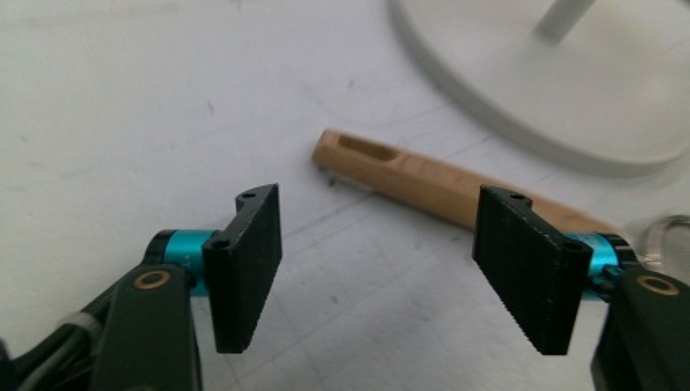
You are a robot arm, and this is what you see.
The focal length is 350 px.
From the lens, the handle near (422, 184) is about 0.130 meters away.
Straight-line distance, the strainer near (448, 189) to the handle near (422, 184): 0.010 meters.
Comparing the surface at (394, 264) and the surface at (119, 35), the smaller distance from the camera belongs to the surface at (394, 264).
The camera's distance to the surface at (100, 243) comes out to 0.105 meters.
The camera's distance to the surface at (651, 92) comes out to 0.221 meters.
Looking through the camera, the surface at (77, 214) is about 0.107 meters away.
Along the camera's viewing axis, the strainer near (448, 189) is 0.130 meters out.
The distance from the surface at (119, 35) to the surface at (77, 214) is 0.086 meters.
